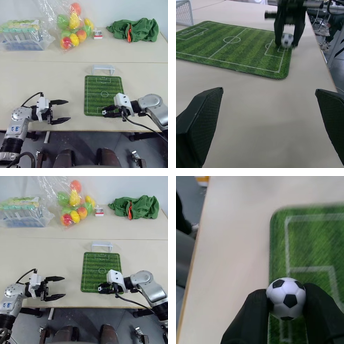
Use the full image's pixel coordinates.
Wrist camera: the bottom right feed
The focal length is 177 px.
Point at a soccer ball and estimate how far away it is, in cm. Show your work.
Position in the image: (286, 298)
Edges: (284, 278), (287, 320)
Size in pixels = √((287 - 284)² + (320 - 278)²) = 42 px
Actual size ≈ 2.1 cm
Distance from the camera = focal length · actual size / size in pixels = 177 · 2.1 / 42 = 8.8 cm
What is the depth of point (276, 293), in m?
0.085
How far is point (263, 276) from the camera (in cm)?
12.4
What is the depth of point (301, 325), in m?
0.106
